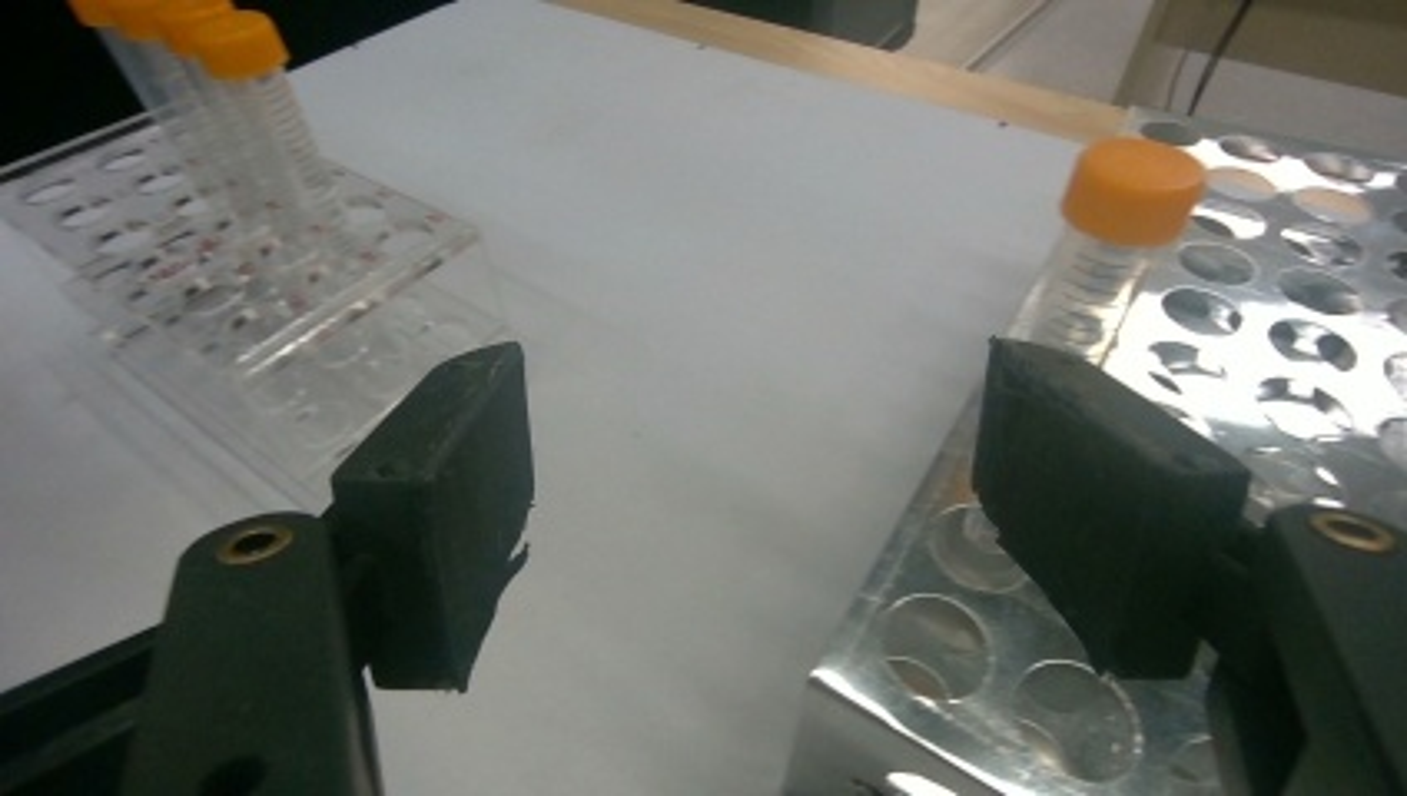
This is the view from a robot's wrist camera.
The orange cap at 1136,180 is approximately 2 cm in width.
